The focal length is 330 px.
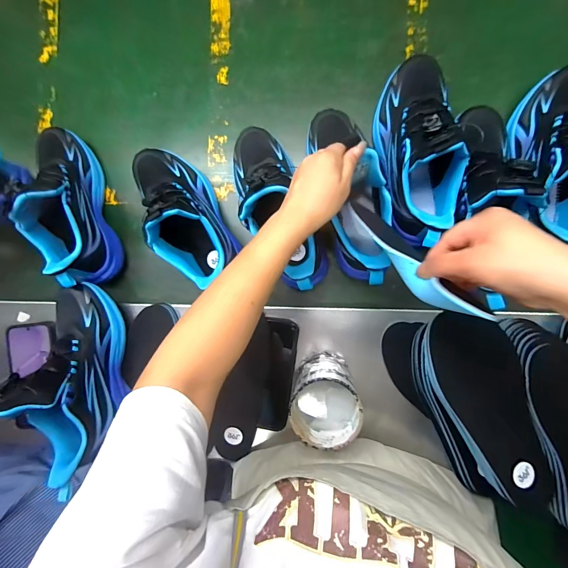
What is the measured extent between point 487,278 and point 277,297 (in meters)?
0.325

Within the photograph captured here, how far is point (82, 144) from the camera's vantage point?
53.1 centimetres

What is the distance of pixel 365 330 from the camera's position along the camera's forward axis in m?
0.622

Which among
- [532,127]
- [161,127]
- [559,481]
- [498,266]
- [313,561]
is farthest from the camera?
[161,127]

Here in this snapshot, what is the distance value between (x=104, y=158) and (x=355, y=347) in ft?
1.827

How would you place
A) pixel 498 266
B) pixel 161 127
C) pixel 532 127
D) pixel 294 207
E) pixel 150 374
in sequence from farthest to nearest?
pixel 161 127
pixel 532 127
pixel 294 207
pixel 150 374
pixel 498 266

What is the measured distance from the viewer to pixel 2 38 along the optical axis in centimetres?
57.7

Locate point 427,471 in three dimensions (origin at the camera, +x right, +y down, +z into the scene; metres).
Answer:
(0.180, 0.235, 0.410)

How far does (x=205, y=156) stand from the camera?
529 millimetres

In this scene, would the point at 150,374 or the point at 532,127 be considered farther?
the point at 532,127

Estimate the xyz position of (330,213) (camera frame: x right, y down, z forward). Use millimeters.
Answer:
(47, -71, 330)

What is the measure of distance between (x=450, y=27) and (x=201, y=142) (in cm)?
41.9

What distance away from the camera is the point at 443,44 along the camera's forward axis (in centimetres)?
49.7

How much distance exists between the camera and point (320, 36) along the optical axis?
1.675ft

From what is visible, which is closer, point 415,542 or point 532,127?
point 415,542

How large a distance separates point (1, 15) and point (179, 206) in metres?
0.568

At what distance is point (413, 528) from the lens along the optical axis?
0.212 m

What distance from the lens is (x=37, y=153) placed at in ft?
1.704

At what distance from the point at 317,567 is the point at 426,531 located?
0.244 feet

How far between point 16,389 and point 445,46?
2.439ft

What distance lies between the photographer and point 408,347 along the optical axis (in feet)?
1.516

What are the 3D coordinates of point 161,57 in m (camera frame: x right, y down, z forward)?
(-0.202, -0.373, 0.539)

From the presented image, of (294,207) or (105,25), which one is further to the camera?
(105,25)
